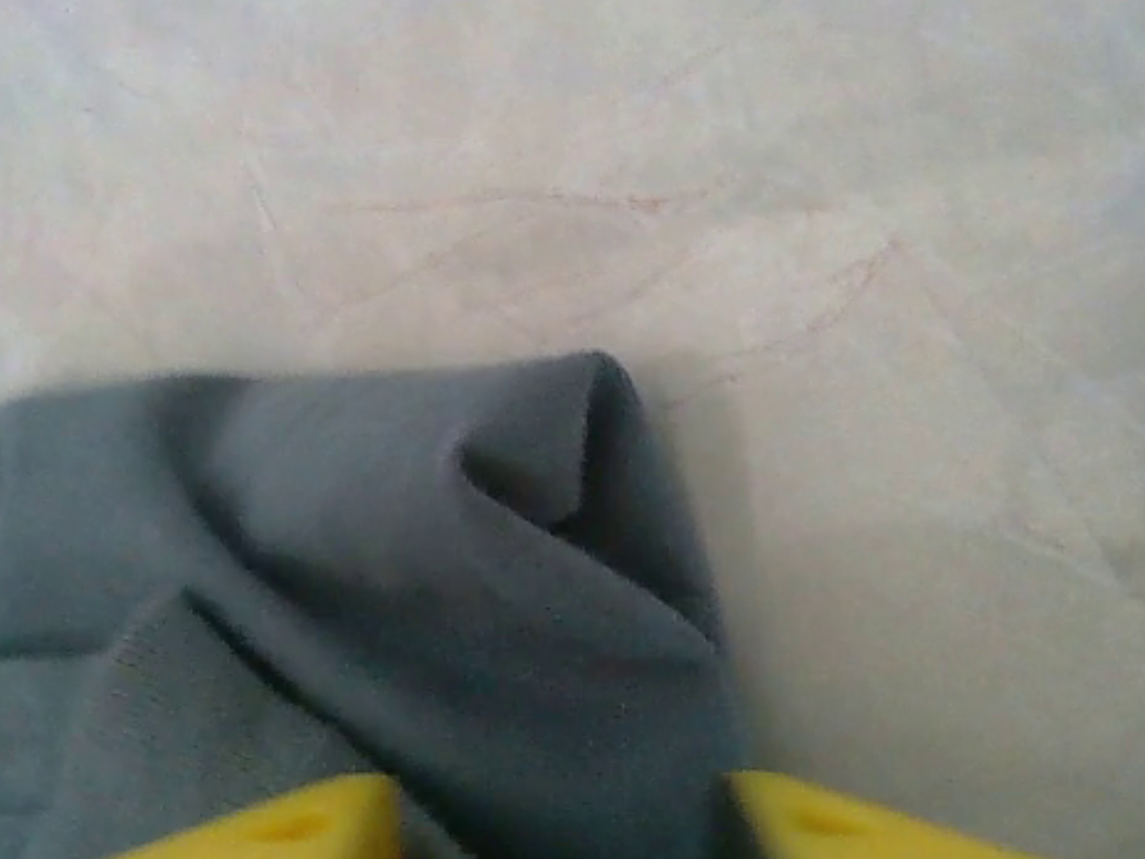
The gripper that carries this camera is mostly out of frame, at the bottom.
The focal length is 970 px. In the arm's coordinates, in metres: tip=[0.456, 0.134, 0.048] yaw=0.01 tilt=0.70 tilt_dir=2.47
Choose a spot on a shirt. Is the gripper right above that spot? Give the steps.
Shirt: pixel (383, 534)
Going straight down, the gripper lands at: (605, 793)
Gap right in the image ≈ -0.025 m
Gap up in the image ≈ 0.026 m
Image right, in the arm's axes = (cos(yaw), sin(yaw)) = (cos(0.01), sin(0.01)) = (1.000, 0.010)
Image up, in the arm's axes = (-sin(yaw), cos(yaw)) = (-0.010, 1.000)
Move = gap right · image right + gap up · image up = -0.025 · (1.000, 0.010) + 0.026 · (-0.010, 1.000) = (-0.025, 0.026) m
Target = tip + move = (0.456, 0.134) + (-0.025, 0.026) = (0.431, 0.160) m
Length of the move = √((-0.025)² + 0.026²) = 0.036 m
Lined up (within 0.02 m)? 0.036 ≥ 0.02, so no
